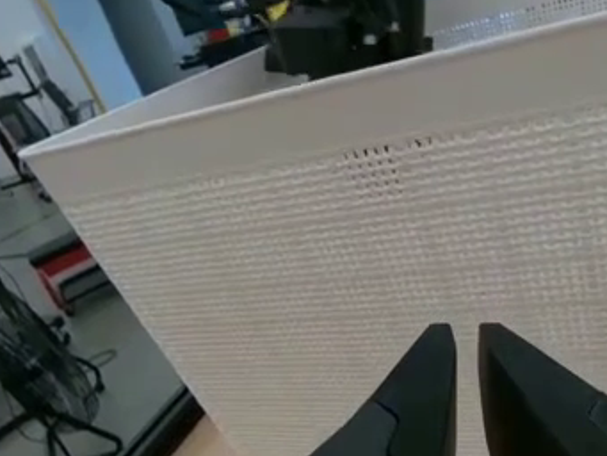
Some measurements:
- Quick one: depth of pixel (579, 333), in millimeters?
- Its depth is about 189 mm.
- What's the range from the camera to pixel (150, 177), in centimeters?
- About 23 cm from the camera.
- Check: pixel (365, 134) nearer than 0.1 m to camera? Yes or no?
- no
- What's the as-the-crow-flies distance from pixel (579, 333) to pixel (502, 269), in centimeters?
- My estimate is 4 cm.
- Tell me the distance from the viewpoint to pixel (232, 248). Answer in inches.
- Pixel (232, 248) sits about 9 in away.
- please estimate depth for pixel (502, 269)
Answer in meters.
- Around 0.19 m.
